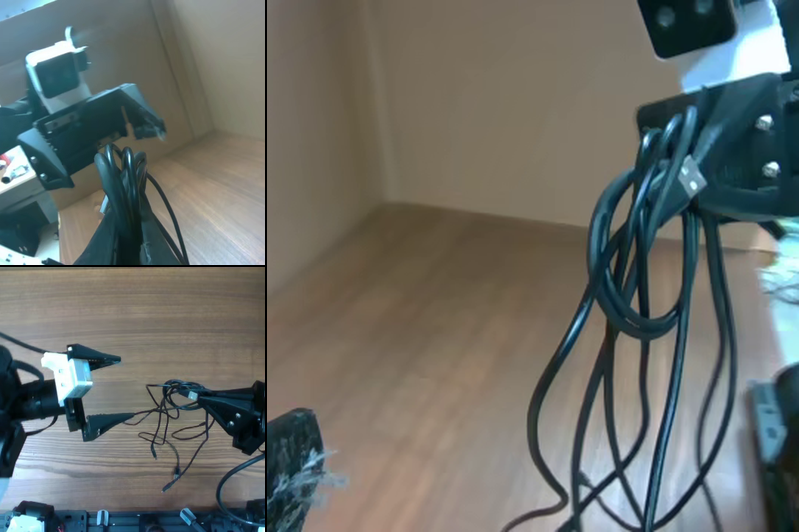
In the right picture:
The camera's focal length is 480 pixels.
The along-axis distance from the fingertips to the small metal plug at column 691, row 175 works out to 0.120 metres.
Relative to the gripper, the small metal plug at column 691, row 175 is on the right.
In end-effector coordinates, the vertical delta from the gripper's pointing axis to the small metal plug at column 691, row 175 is 0.020 metres up.
